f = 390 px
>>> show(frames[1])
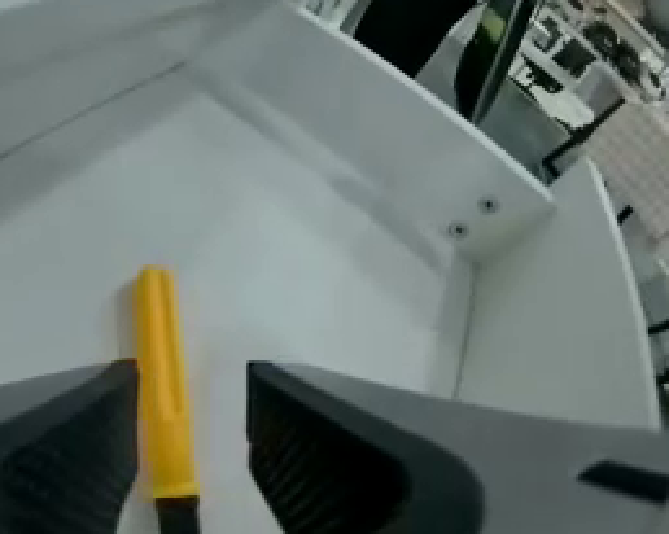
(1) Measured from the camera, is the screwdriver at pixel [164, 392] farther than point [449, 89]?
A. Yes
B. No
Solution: B
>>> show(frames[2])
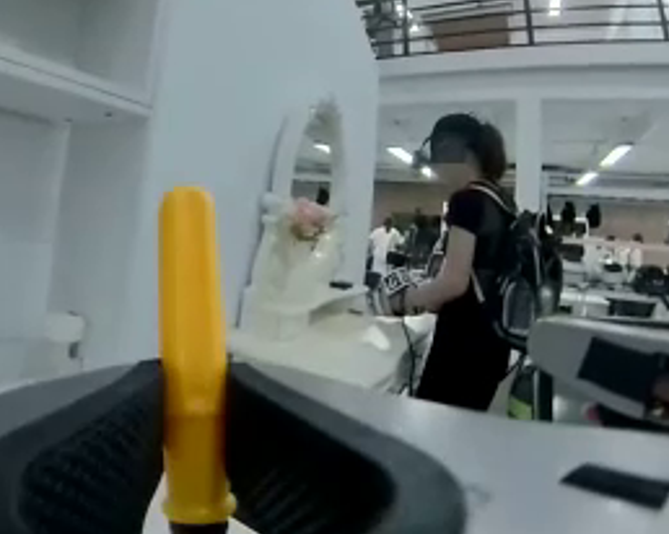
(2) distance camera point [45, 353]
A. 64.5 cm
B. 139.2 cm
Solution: A
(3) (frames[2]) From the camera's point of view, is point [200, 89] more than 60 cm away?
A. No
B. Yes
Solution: B
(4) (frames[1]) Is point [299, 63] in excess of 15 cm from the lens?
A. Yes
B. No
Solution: A
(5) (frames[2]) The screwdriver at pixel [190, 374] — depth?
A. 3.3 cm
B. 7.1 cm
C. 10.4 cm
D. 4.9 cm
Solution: C
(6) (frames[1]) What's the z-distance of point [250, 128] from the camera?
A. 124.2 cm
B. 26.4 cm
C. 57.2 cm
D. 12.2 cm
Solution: B
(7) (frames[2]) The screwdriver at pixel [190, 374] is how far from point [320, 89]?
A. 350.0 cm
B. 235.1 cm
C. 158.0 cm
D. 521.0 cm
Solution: C
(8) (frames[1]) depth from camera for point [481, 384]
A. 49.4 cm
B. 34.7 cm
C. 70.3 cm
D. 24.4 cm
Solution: D
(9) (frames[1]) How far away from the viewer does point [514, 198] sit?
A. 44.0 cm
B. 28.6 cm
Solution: B
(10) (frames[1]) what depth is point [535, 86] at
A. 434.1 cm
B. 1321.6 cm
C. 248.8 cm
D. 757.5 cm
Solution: A
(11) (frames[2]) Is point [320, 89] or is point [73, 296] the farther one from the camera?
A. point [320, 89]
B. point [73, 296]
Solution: A
